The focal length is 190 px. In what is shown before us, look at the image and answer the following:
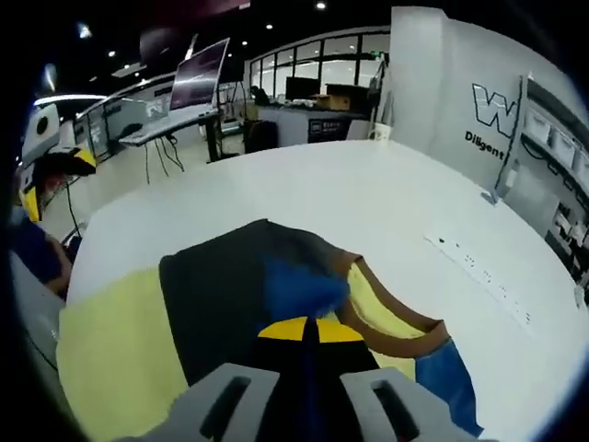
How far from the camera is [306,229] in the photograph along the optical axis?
22.2cm

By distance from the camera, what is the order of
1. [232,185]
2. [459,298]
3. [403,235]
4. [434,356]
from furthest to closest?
[232,185] → [403,235] → [459,298] → [434,356]

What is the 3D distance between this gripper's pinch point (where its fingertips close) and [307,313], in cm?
1.3

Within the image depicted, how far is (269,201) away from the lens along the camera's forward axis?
274 mm

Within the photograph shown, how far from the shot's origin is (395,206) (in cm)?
25.3

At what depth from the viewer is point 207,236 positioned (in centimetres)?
22.3

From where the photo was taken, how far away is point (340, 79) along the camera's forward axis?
1.82 m

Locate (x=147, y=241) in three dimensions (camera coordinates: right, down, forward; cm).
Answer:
(-23.5, 1.7, 21.9)

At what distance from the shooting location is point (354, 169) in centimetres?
35.0

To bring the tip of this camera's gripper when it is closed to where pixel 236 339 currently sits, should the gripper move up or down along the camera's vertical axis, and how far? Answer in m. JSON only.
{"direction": "down", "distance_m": 0.025}

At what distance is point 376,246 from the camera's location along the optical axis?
199mm

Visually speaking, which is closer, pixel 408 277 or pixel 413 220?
pixel 408 277

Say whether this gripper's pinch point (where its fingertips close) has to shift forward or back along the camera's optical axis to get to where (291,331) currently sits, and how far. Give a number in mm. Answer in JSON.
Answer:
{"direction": "back", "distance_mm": 36}

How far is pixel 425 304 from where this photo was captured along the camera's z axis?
141 millimetres

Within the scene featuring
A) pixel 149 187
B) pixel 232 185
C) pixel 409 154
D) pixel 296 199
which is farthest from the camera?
pixel 409 154

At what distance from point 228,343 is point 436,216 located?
291 mm

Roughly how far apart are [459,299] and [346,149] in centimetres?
41.4

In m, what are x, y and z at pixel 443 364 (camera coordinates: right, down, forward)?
(0.102, 0.099, 0.090)

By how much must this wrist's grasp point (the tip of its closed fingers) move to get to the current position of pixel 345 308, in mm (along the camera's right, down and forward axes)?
(20, 6, 15)

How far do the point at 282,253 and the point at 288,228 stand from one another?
0.04 m

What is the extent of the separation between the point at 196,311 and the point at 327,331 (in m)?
0.11

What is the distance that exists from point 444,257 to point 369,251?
0.302 feet

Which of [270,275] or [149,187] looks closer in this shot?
[270,275]

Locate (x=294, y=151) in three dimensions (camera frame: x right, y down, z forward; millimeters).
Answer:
(-26, -192, 445)

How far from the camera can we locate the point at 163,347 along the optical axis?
0.11m

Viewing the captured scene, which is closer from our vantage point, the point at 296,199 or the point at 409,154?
the point at 296,199

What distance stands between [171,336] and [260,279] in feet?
0.33
